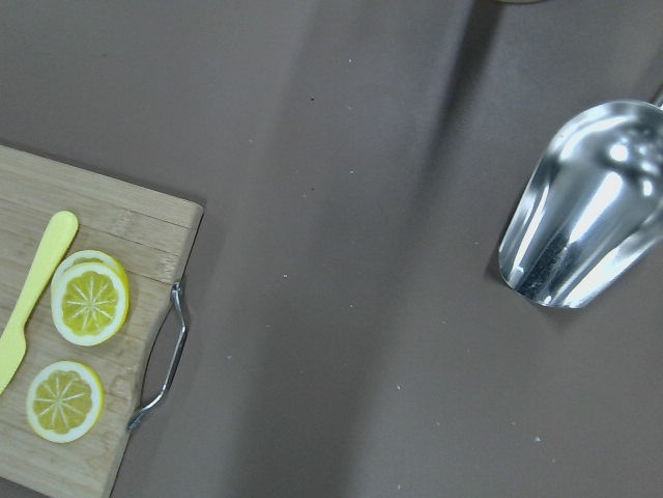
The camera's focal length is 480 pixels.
- camera depth of point (224, 47): 40 cm
- point (218, 63) distance to camera: 40 cm
- lens-to-point (390, 240) distance: 37 cm
- depth of point (70, 263): 36 cm
- point (503, 346) depth from viewpoint: 35 cm
- range to point (569, 175): 33 cm
